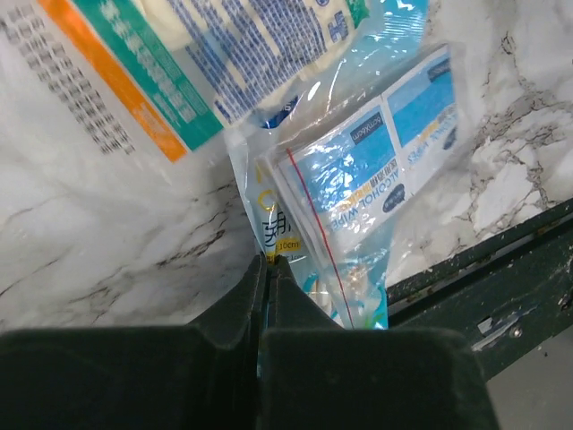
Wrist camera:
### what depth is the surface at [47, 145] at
Roughly 109 millimeters from the viewpoint.

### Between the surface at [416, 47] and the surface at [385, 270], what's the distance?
They're about 103 millimeters apart.

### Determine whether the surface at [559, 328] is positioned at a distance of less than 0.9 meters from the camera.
Yes.

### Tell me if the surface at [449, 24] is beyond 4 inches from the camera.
Yes.

